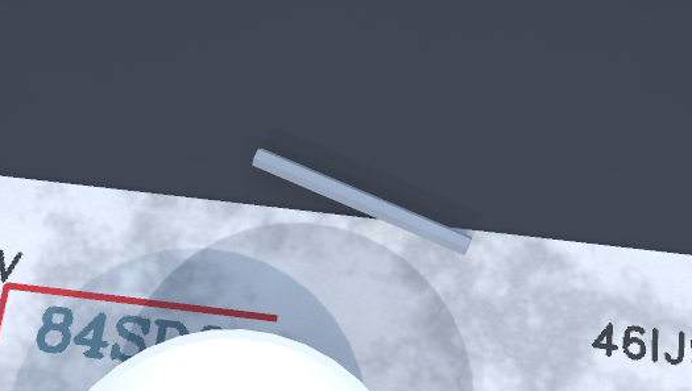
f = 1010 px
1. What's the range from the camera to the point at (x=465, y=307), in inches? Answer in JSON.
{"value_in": 13.8}
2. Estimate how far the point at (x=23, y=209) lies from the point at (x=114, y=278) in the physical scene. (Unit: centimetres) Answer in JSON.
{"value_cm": 4.3}
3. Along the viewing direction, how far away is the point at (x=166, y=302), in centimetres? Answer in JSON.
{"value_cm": 35.1}
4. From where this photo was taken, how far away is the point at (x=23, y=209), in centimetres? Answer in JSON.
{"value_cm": 36.2}
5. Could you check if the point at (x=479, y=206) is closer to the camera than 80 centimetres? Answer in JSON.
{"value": true}
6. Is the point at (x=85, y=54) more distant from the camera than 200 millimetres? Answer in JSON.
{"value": true}
